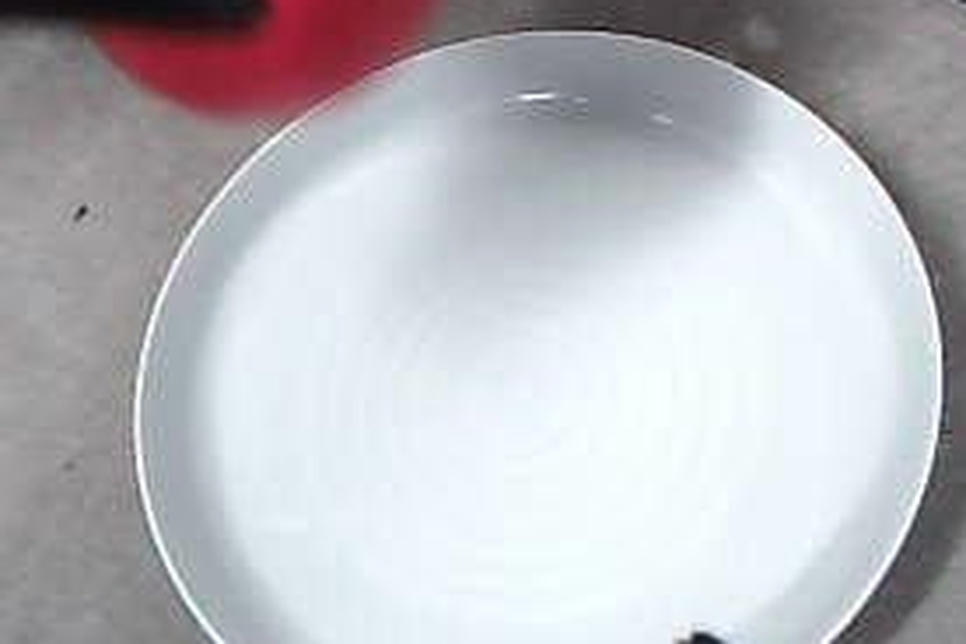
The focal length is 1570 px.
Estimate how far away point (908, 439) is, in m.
0.338
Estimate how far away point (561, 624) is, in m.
0.353
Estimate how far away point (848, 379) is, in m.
0.355
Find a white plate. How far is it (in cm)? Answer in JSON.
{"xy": [540, 369], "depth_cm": 38.1}
